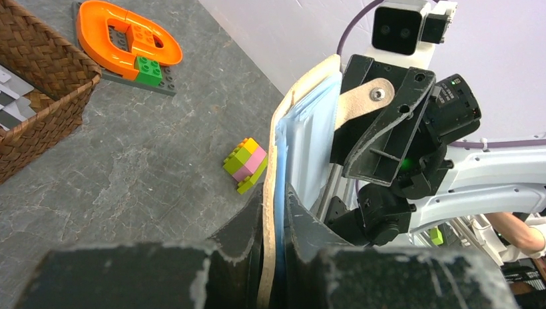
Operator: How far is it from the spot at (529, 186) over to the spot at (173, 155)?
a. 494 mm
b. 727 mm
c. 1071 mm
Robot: a
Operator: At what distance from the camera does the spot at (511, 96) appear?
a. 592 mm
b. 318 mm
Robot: a
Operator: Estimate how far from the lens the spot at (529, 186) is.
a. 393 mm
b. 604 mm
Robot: a
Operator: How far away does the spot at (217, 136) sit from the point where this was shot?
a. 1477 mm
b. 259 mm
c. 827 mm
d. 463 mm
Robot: d
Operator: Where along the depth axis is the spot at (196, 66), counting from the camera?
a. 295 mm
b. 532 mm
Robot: b
